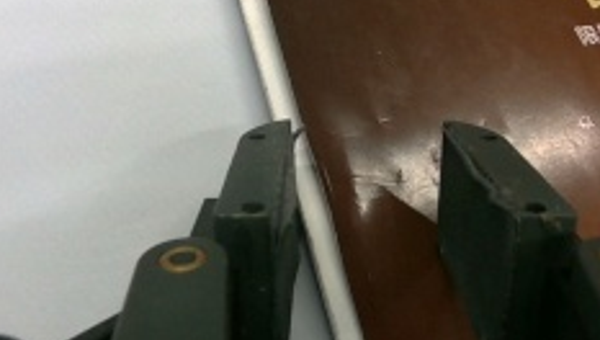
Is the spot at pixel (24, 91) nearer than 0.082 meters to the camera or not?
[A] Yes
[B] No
B
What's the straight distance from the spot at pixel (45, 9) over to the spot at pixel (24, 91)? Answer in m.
0.021 meters
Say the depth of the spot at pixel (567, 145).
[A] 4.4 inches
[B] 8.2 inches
A
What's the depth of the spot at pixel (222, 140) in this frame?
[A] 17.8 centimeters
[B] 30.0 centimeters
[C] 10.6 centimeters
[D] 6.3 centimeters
C
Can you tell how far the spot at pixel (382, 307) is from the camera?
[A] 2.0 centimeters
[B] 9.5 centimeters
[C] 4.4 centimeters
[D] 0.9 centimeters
B
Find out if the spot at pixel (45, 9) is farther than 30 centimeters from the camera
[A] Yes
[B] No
B
